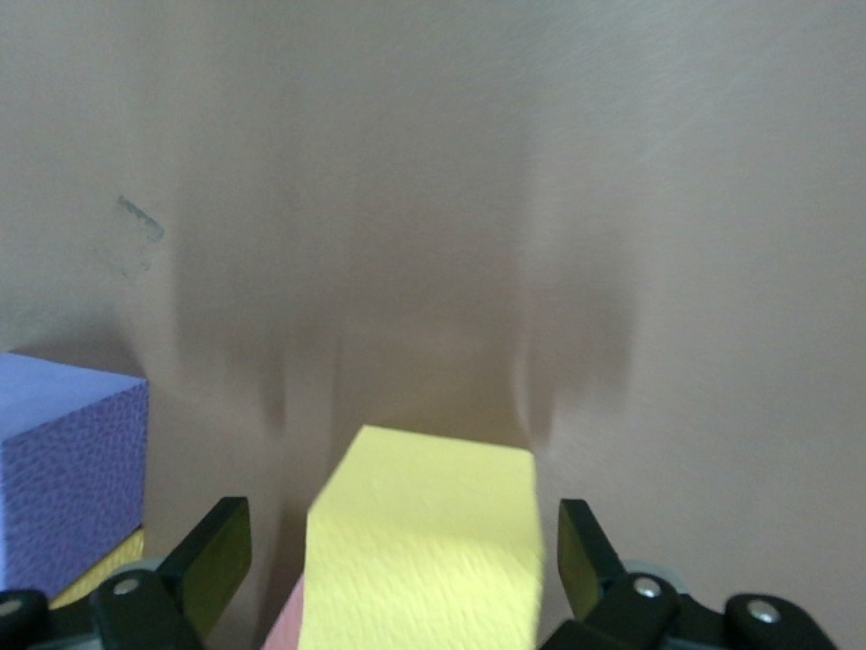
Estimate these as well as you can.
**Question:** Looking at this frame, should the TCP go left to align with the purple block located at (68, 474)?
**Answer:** Yes.

